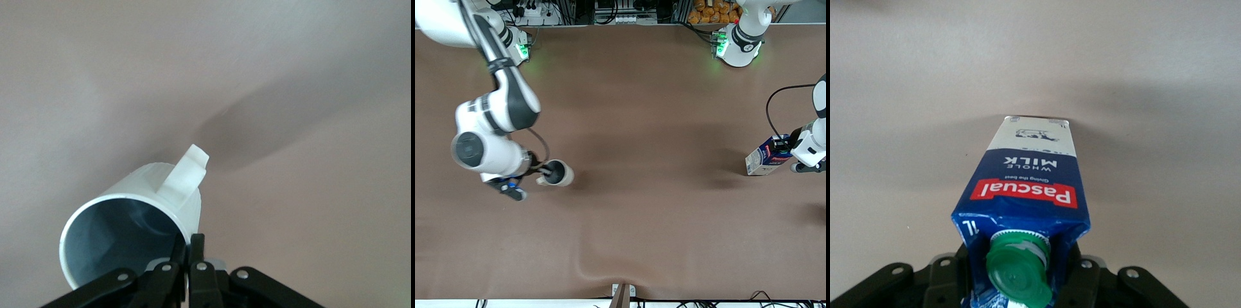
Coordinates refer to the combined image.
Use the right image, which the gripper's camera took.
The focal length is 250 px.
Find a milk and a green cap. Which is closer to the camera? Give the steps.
Milk: at (1032, 184), depth ≈ 14.8 cm
Green cap: at (1019, 272), depth ≈ 11.8 cm
Compare the depths: 11.8 < 14.8
Closer: green cap
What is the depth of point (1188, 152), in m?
0.33
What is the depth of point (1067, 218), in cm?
12.4
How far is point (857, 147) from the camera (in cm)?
34.0
